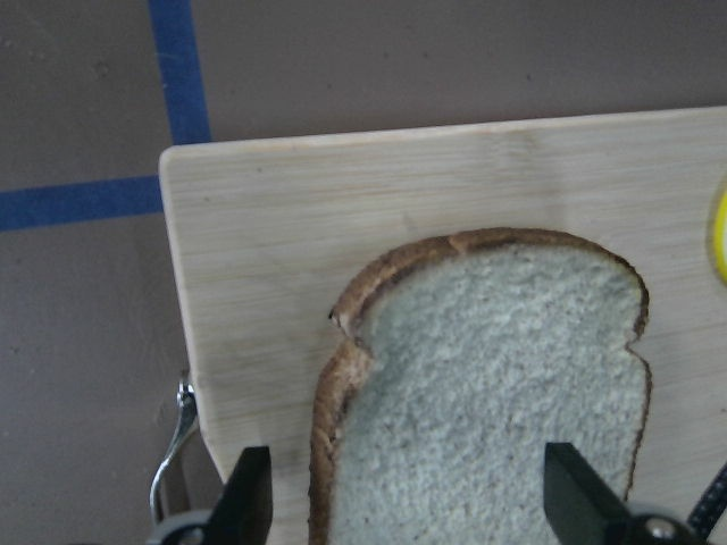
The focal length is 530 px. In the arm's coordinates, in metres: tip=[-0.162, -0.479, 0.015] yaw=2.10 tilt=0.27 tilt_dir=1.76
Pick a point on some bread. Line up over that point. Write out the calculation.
Bread: at (483, 352)
Where the gripper would land: (404, 462)
Gap right in the image ≈ 0.020 m
Gap up in the image ≈ 0.037 m
Image right, in the arm's axes = (cos(yaw), sin(yaw)) = (cos(2.10), sin(2.10)) = (-0.505, 0.863)
Image up, in the arm's axes = (-sin(yaw), cos(yaw)) = (-0.863, -0.505)
Move = gap right · image right + gap up · image up = 0.020 · (-0.505, 0.863) + 0.037 · (-0.863, -0.505) = (-0.042, -0.001) m
New position = tip + move = (-0.162, -0.479) + (-0.042, -0.001) = (-0.204, -0.480) m
Length of the move = √((-0.042)² + (-0.001)²) = 0.042 m
Already lined up (within 0.02 m)? 0.042 ≥ 0.02, so no
